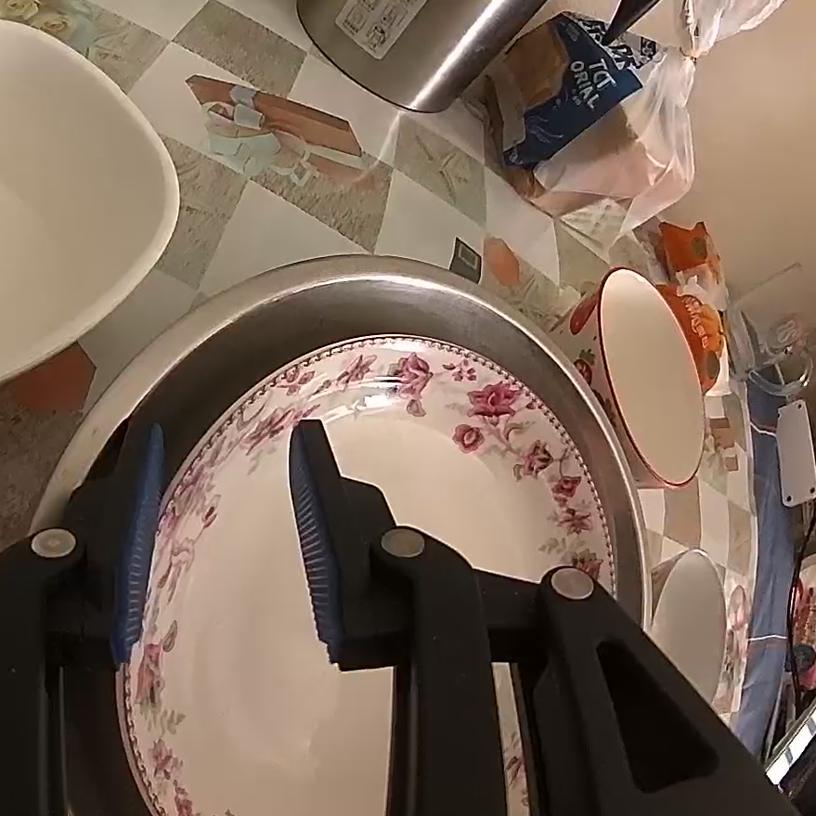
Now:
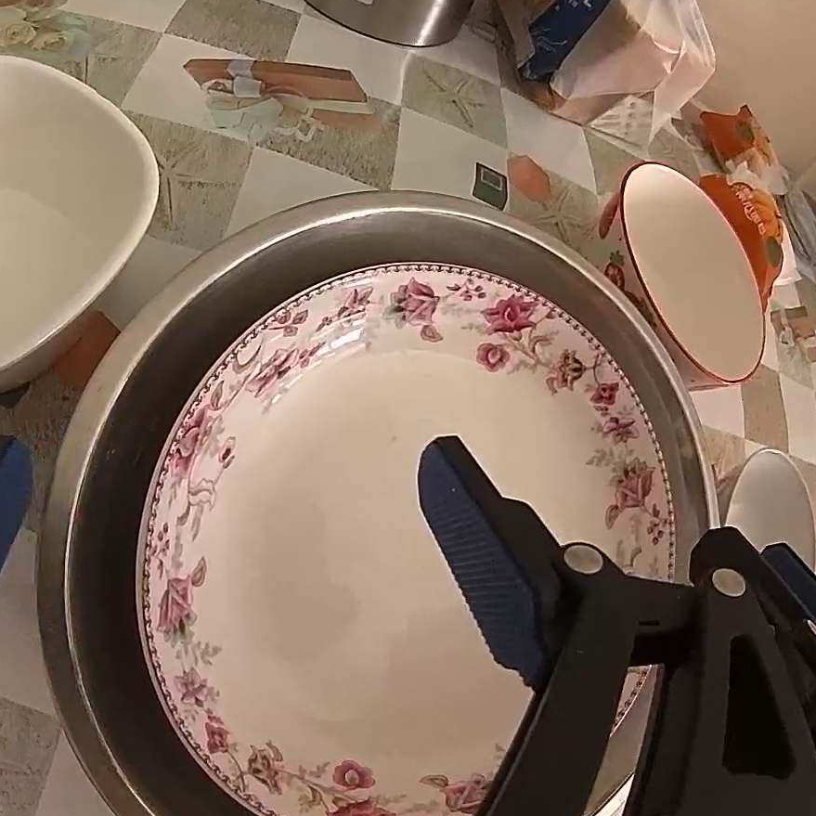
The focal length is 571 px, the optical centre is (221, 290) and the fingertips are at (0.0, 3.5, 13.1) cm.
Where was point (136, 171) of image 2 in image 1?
[156, 187]
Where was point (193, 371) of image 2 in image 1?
[190, 421]
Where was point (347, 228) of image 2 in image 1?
[359, 291]
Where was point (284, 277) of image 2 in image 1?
[288, 331]
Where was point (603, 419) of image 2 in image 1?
[561, 509]
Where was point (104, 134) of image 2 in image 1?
[124, 137]
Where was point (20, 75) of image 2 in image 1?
[38, 50]
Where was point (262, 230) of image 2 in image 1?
[276, 279]
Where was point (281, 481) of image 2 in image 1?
[255, 544]
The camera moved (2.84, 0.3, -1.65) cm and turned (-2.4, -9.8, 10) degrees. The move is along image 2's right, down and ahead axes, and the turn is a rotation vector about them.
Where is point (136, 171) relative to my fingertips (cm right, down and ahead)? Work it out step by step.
Same point in image 1: (156, 187)
Lens distortion: small
Corrected for the turn = (156, 187) rotated by (2.4, 9.8, -10) degrees = (234, 167)
Shift in x = 234 - 136 = 98 px
Pixels from centre = 234 - 221 = 13 px
Depth = (focal length * move right - pixels from centre * move ahead) / shift = (571 * 2.84 - 13 * (-1.65)) / 98 = (1621.64 - (-21.45)) / 98 = 1643.09 / 98 = 16.8 cm
Right of the camera: about -2.6 cm
Down from the camera: about -3.6 cm
From the fingertips = (right, down, depth) - fingertips = (-2.6, -3.6, 16.8) - (0.0, 3.5, 13.1) = (-2.6, -7.1, 3.7) cm
Between the fingers? no
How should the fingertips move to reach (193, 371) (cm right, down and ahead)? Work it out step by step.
Same point in image 1: (190, 421)
Lens distortion: small
Corrected for the turn = (190, 421) rotated by (2.4, 9.8, -10) degrees = (309, 392)
Shift in x = 309 - 193 = 116 px
Pixels from centre = 309 - 221 = 88 px
Depth = (focal length * move right - pixels from centre * move ahead) / shift = (571 * 2.84 - 88 * (-1.65)) / 116 = (1621.64 - (-145.2)) / 116 = 1766.84 / 116 = 15.2 cm
Right of the camera = (x - centre x) * depth / focal length = (193 - 221) * 15.2 / 571 = -0.7 cm
Down from the camera = (y - centre y) * depth / focal length = (371 - 290) * 15.2 / 571 = 2.2 cm
From the fingertips = (right, down, depth) - fingertips = (-0.7, 2.2, 15.2) - (0.0, 3.5, 13.1) = (-0.7, -1.3, 2.1) cm
Between the fingers? no
